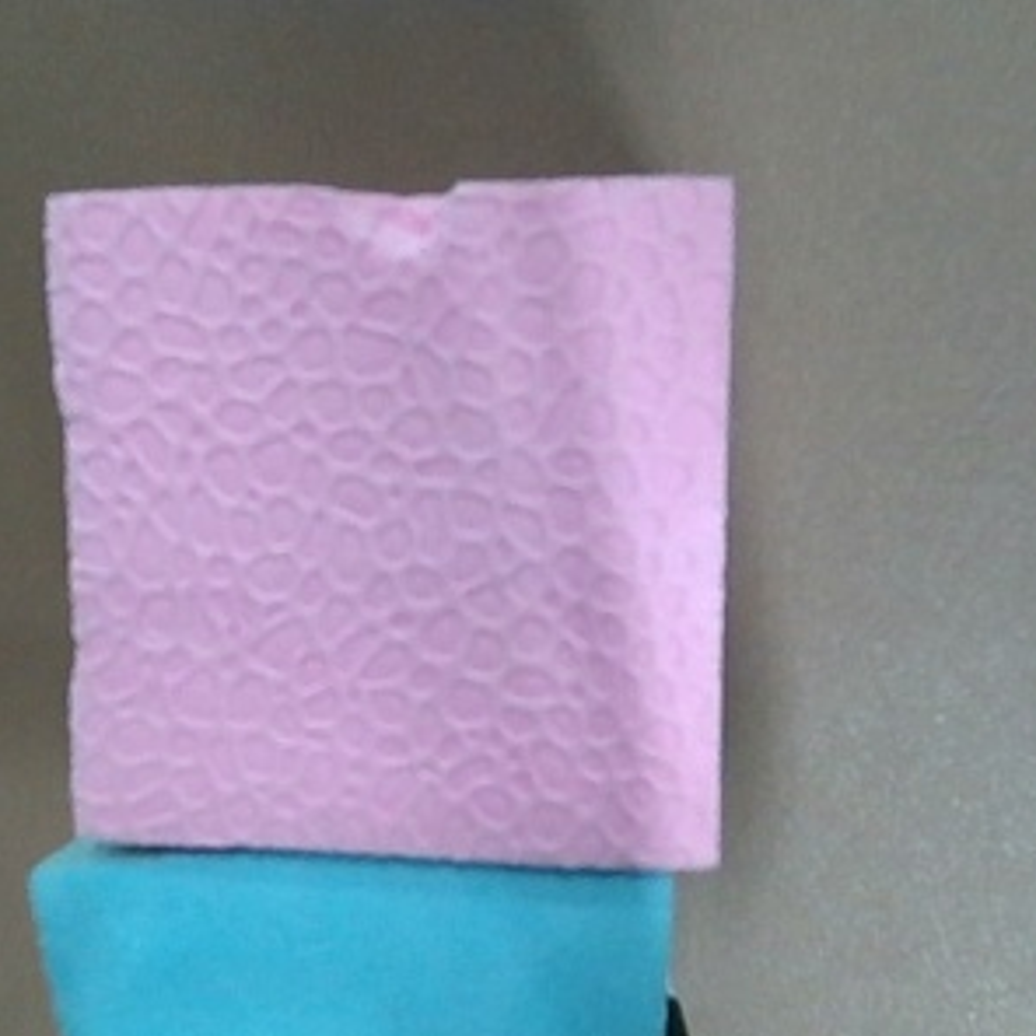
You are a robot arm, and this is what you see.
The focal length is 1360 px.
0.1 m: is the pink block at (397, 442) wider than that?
nope
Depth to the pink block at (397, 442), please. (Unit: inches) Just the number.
4.6
